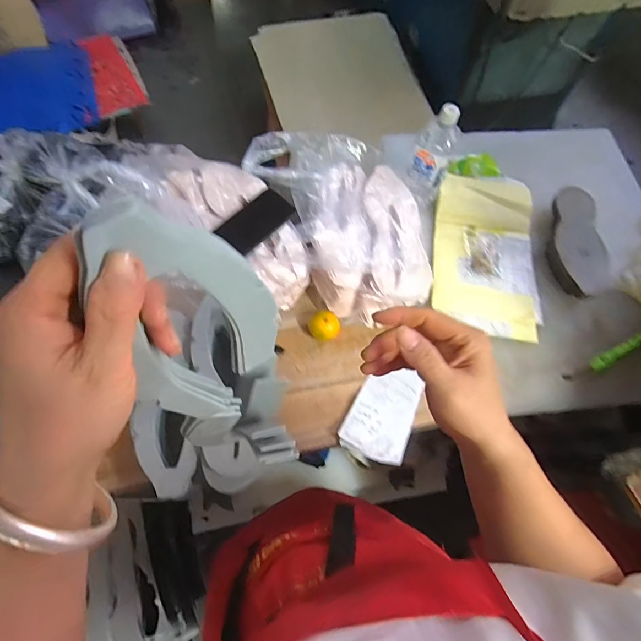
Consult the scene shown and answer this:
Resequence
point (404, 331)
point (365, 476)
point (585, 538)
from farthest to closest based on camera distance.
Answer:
point (365, 476) → point (585, 538) → point (404, 331)

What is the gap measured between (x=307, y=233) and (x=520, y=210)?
1.531 ft

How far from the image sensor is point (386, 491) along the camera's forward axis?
3.308 feet

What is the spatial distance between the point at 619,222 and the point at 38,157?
5.569 ft

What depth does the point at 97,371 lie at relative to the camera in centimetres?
16.7

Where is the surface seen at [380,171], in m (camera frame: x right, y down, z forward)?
(0.116, -0.290, 0.750)

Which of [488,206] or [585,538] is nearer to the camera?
[585,538]

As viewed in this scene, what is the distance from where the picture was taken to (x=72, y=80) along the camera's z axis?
1666mm

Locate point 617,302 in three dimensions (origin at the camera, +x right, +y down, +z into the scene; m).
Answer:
(0.563, -0.035, 0.730)

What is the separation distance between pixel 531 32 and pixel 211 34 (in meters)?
1.688

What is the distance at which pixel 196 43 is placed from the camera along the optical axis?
6.704 feet

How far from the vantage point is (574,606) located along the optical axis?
0.760ft

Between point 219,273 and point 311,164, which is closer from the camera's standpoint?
point 219,273

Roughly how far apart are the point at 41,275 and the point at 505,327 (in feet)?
2.363

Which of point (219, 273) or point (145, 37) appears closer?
point (219, 273)

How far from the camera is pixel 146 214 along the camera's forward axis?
0.555 feet

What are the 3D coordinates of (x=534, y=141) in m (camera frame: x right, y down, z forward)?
(0.501, -0.419, 0.902)

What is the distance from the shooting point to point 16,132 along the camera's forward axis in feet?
4.543

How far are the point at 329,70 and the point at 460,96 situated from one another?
0.560m

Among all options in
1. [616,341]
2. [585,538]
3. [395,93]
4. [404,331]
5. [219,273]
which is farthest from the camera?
[395,93]

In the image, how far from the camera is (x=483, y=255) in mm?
788

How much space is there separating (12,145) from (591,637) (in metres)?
1.883

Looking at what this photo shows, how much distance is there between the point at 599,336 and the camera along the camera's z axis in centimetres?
71.6
